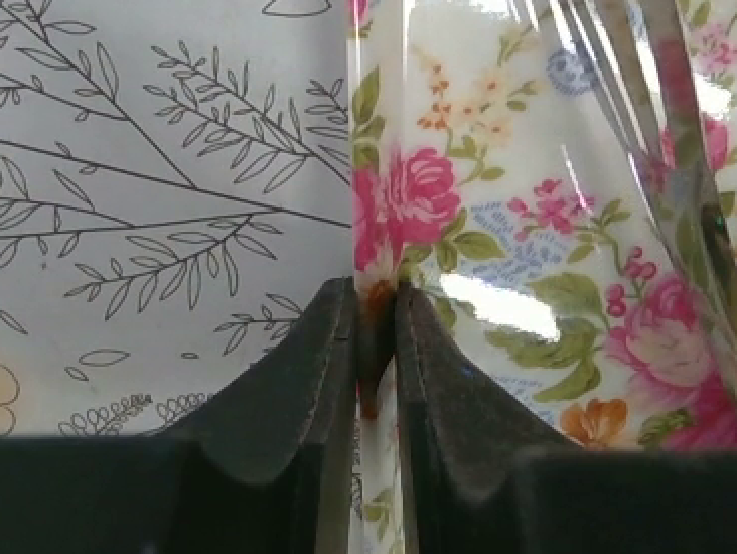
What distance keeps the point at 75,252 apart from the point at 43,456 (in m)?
0.12

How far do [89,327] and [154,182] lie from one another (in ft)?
0.10

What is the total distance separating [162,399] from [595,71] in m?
0.10

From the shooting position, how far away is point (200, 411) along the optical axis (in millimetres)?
88

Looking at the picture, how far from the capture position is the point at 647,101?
0.14 m

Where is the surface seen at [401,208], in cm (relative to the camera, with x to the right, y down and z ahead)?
(0.6, -1.3, 14.6)

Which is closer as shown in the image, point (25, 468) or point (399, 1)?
point (25, 468)

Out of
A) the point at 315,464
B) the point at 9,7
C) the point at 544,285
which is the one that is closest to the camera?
the point at 315,464

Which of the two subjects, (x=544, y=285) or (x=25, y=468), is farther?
(x=544, y=285)

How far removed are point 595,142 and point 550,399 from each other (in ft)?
0.18

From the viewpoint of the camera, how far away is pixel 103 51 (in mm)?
133

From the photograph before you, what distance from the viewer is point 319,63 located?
135 millimetres

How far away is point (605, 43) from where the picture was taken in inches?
5.32

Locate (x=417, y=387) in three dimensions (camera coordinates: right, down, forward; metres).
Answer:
(0.006, 0.013, 0.097)

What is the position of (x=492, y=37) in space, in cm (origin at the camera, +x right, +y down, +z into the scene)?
(2.2, -4.2, 13.5)

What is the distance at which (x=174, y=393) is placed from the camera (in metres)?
0.16

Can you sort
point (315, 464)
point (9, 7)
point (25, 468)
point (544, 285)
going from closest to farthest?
point (25, 468) → point (315, 464) → point (9, 7) → point (544, 285)

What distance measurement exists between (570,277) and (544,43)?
0.150 feet

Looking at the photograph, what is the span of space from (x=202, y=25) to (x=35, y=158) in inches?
1.50

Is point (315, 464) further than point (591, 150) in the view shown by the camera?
No

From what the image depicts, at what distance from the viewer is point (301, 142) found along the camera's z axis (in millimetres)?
140

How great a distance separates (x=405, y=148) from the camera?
0.465ft

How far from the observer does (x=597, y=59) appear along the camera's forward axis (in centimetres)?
13.7
